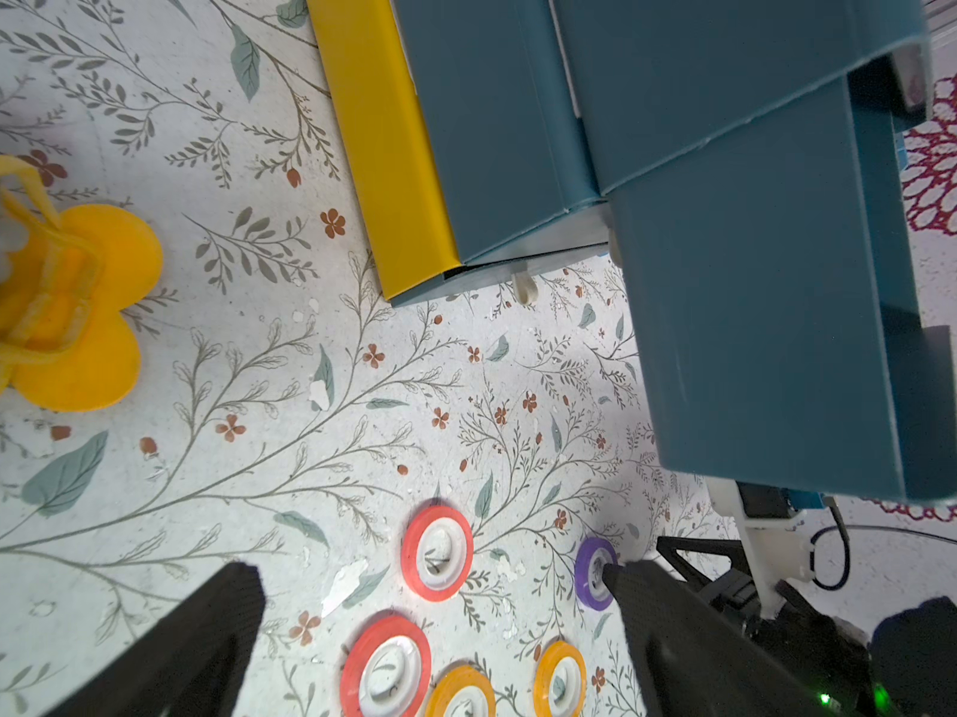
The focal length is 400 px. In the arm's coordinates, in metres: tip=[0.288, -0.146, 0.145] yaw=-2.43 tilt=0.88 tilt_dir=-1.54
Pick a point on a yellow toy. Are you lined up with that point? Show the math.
Yellow toy: at (54, 339)
Where the gripper would land if it went straight down: (284, 502)
Gap right in the image ≈ -0.092 m
Gap up in the image ≈ 0.066 m
Image right, in the arm's axes = (cos(yaw), sin(yaw)) = (cos(-2.43), sin(-2.43)) = (-0.757, -0.653)
Image up, in the arm's axes = (-sin(yaw), cos(yaw)) = (0.653, -0.757)
Move = gap right × image right + gap up × image up = -0.092 × (-0.757, -0.653) + 0.066 × (0.653, -0.757) = (0.113, 0.010) m
Target = tip + move = (0.288, -0.146) + (0.113, 0.010) = (0.401, -0.136) m
Distance to move = √(0.113² + 0.010²) = 0.113 m
Lined up (within 0.02 m)? 0.113 ≥ 0.02, so no
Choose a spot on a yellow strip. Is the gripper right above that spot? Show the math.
Yellow strip: at (357, 36)
Where the gripper would land if it went straight down: (284, 502)
Gap right in the image ≈ 0.008 m
Gap up in the image ≈ 0.225 m
Image right, in the arm's axes = (cos(yaw), sin(yaw)) = (cos(-2.43), sin(-2.43)) = (-0.757, -0.653)
Image up, in the arm's axes = (-sin(yaw), cos(yaw)) = (0.653, -0.757)
Move = gap right × image right + gap up × image up = 0.008 × (-0.757, -0.653) + 0.225 × (0.653, -0.757) = (0.141, -0.176) m
Target = tip + move = (0.288, -0.146) + (0.141, -0.176) = (0.429, -0.322) m
Distance to move = √(0.141² + (-0.176)²) = 0.226 m
Lined up (within 0.02 m)? 0.226 ≥ 0.02, so no
